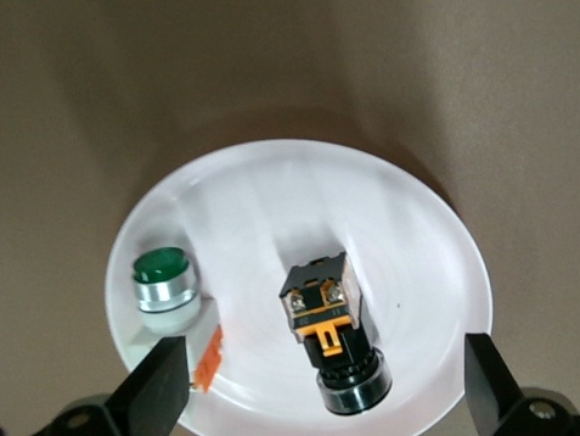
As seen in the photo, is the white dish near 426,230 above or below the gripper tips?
Above.
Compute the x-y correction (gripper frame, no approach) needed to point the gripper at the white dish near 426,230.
44 millimetres to the right; 24 millimetres up.
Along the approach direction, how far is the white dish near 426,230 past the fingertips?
62 millimetres.
